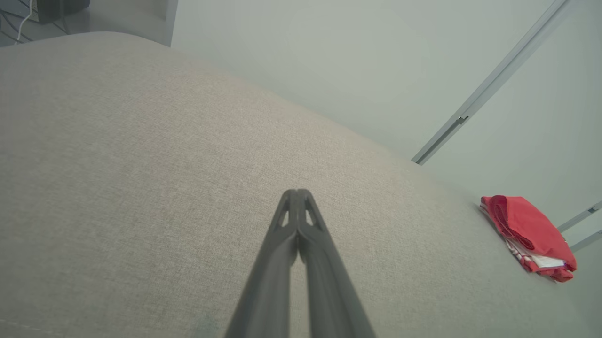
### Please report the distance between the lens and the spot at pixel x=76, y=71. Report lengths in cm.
25.5

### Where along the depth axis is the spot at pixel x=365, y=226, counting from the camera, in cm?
27.9

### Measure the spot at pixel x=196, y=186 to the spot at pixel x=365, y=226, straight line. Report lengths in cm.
19.2

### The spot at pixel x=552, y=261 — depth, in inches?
16.6

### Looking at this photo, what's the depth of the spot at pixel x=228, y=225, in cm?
20.2

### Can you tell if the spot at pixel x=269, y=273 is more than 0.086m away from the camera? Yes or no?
no

